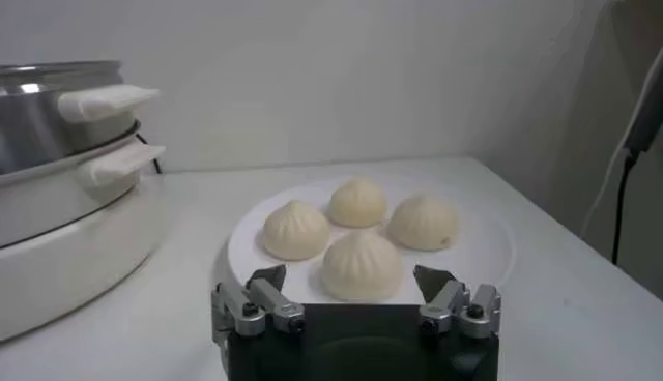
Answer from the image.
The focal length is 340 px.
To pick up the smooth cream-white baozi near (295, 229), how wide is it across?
Approx. 7.5 cm
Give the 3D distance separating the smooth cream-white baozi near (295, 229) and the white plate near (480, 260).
Approx. 19.8 cm
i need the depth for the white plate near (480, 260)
Approx. 35.6 cm
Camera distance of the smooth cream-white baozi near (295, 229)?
Approx. 36.8 cm
